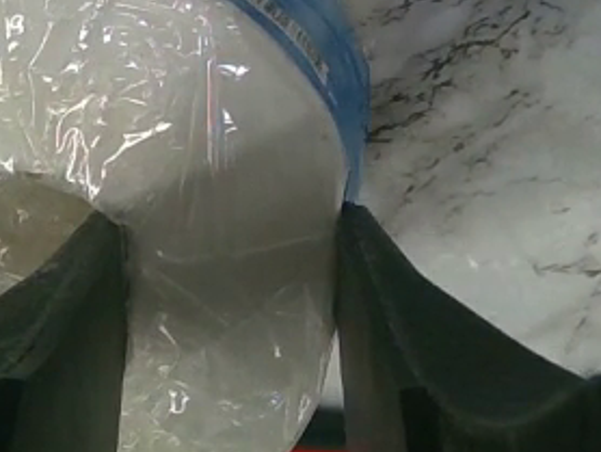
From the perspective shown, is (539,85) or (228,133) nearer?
(228,133)

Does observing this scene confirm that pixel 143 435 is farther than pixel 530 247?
No

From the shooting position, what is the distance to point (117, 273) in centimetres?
12.3

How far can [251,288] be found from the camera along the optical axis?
139 mm

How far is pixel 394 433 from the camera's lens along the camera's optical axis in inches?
2.93

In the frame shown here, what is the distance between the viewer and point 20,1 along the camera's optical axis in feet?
0.410

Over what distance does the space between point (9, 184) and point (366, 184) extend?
134 millimetres

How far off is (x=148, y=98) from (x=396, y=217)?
137 millimetres

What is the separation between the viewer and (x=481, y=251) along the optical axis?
0.247m

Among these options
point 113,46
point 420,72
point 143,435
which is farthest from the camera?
point 420,72

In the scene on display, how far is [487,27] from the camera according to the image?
22.0 centimetres

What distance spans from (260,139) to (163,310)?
33 millimetres

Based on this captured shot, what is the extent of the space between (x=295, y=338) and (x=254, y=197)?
0.082 feet

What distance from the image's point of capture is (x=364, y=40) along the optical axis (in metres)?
0.233

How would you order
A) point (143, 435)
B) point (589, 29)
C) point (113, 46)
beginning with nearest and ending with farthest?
point (113, 46) < point (143, 435) < point (589, 29)

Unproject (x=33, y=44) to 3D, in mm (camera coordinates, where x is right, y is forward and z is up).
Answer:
(-41, 127, 28)

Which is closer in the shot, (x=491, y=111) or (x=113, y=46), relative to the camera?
(x=113, y=46)

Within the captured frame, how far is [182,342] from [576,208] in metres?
0.131

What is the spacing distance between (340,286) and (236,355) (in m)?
0.024

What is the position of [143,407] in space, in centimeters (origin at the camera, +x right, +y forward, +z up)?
(-2.7, 14.8, -3.0)

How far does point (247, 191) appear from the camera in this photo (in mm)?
133

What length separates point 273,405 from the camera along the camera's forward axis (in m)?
0.147

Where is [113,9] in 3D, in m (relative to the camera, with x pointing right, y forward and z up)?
(-0.028, 0.124, 0.032)
